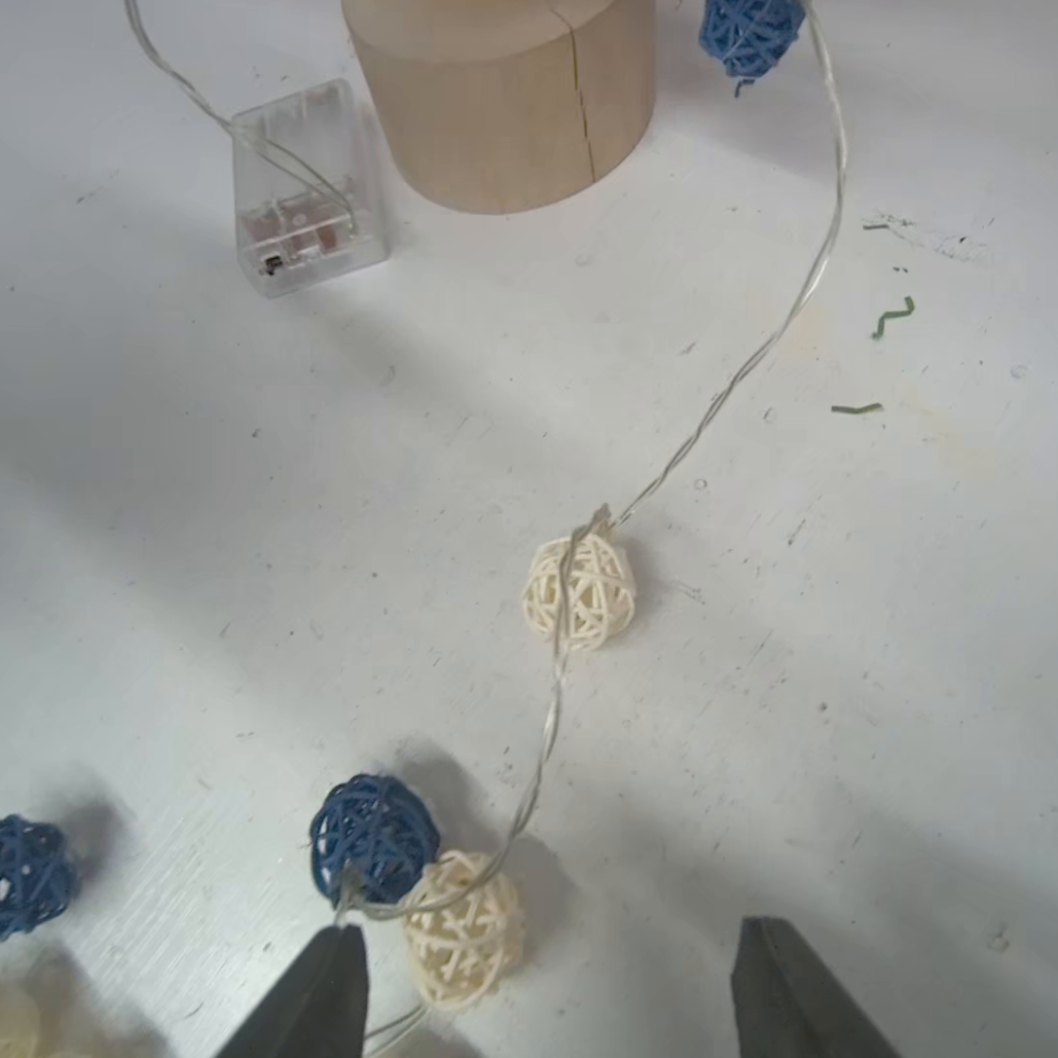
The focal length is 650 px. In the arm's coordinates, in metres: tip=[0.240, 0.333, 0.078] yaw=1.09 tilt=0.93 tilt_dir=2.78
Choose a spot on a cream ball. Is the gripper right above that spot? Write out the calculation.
Cream ball: pixel (466, 936)
Spot straight below the gripper: (523, 937)
Offset right in the image ≈ -0.013 m
Offset up in the image ≈ 0.000 m
Image right, in the arm's axes = (cos(yaw), sin(yaw)) = (cos(1.09), sin(1.09)) = (0.462, 0.887)
Image up, in the arm's axes = (-sin(yaw), cos(yaw)) = (-0.887, 0.462)
Move = offset right * image right + offset up * image up = -0.013 * (0.462, 0.887) + 0.000 * (-0.887, 0.462) = (-0.006, -0.012) m
New position = tip + move = (0.240, 0.333) + (-0.006, -0.012) = (0.234, 0.321) m
Length of the move = sqrt((-0.006)^2 + (-0.012)^2) = 0.013 m
Lined up (within 0.02 m)? 0.013 < 0.02, so yes
